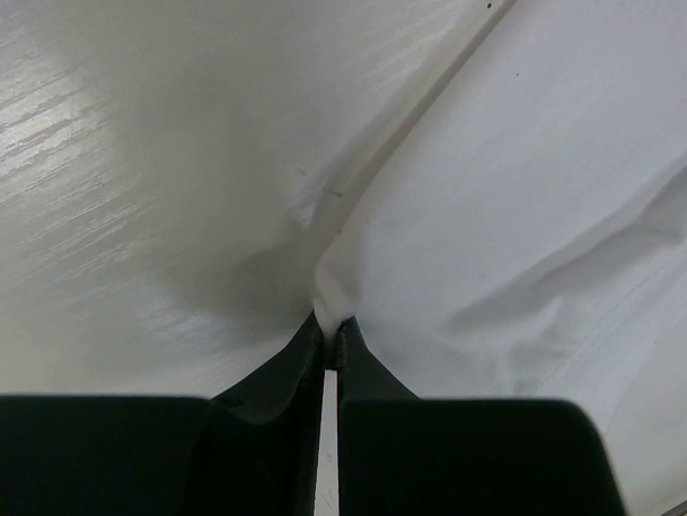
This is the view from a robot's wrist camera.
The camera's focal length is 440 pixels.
What depth does the camera see pixel (x=466, y=444) at (mm)?
~31 mm.
I want to know how far pixel (x=8, y=22) is from the camera. I need it in mm.
~88 mm.
Give me the direct distance from pixel (x=52, y=247) to pixel (x=51, y=233). I need it in mm.
~4 mm.
